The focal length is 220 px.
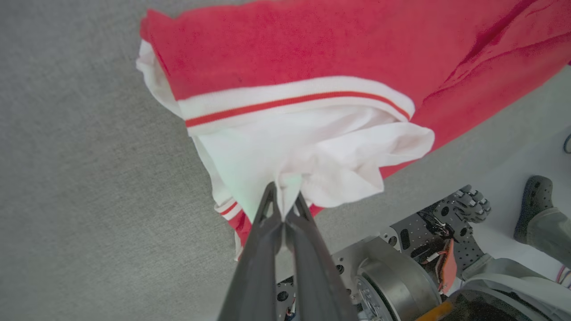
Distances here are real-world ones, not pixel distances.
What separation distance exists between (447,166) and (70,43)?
31.1cm

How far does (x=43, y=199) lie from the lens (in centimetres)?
14.5

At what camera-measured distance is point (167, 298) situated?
18.6 centimetres

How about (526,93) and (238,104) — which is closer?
(238,104)

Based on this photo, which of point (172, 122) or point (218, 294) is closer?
point (172, 122)

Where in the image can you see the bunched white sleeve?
(308, 152)

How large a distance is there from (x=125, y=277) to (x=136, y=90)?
0.494 ft

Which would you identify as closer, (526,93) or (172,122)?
(172,122)

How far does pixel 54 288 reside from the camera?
16.3 centimetres

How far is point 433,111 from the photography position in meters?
0.185

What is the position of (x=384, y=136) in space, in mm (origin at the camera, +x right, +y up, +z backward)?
(73, 13, -160)

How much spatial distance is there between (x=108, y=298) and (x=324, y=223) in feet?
0.639

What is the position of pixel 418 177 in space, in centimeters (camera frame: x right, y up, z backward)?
(12.7, -2.1, -20.7)

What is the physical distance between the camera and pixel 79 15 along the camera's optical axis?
12.5 cm

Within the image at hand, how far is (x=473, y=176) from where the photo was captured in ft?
0.735

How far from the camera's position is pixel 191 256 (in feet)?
0.590

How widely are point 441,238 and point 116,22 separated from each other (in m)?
0.708

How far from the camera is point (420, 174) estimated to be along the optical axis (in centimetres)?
20.7
